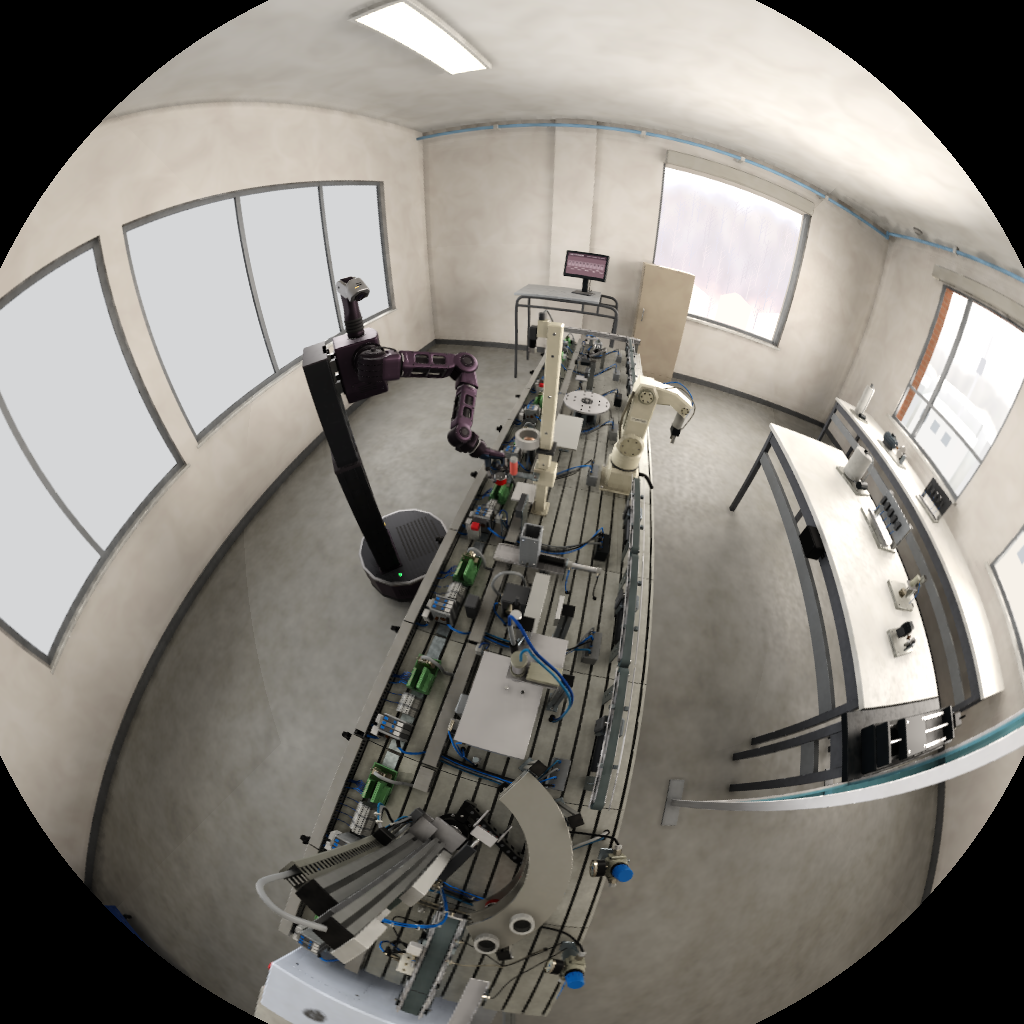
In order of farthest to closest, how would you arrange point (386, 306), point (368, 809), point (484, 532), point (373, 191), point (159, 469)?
point (386, 306) > point (373, 191) > point (159, 469) > point (484, 532) > point (368, 809)

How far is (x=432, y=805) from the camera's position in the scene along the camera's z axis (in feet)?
1.907

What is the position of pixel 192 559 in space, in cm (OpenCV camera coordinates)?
(-225.7, 33.6, 164.8)

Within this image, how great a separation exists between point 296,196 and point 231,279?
0.961 metres

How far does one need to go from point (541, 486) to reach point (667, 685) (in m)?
1.250

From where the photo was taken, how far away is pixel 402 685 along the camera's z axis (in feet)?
2.605

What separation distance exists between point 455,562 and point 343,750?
117.5 centimetres

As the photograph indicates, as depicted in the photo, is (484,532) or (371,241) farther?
(371,241)

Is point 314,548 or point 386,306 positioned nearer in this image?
point 314,548

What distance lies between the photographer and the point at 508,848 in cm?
48.1

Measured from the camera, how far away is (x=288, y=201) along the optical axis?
1470 millimetres

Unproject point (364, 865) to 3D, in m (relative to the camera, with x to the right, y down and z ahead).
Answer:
(-0.204, 0.488, 0.255)

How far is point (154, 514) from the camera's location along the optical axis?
1303 millimetres

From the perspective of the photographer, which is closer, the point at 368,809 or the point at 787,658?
the point at 368,809

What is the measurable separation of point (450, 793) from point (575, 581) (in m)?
0.705

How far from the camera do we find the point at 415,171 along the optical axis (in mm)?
2523

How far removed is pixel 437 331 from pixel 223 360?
130.24 inches

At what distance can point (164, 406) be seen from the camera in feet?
4.053

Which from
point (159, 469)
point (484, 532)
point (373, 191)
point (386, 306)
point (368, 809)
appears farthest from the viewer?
point (386, 306)

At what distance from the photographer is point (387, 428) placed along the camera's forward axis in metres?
2.979

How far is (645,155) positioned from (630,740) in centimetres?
476.8

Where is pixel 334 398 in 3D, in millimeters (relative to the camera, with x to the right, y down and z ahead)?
(-586, -375, 981)

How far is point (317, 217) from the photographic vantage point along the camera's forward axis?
182.8 centimetres
